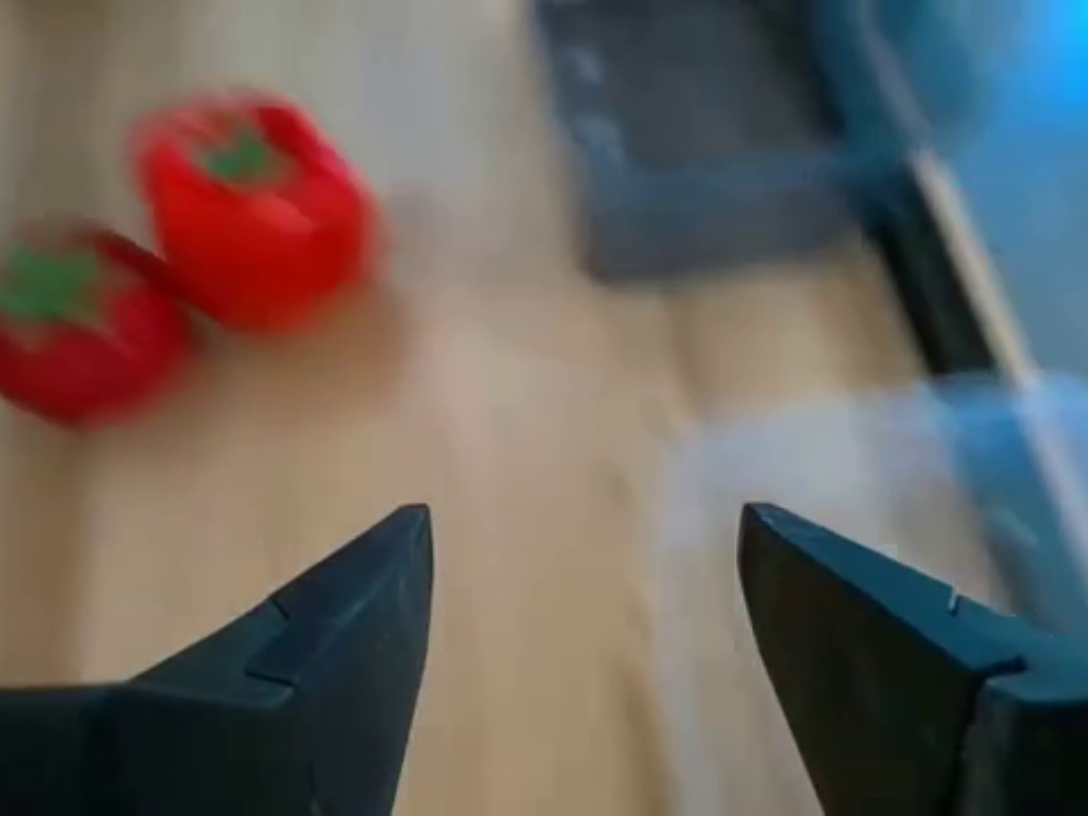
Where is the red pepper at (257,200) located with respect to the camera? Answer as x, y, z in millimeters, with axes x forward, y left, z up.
(228, 85, 66)
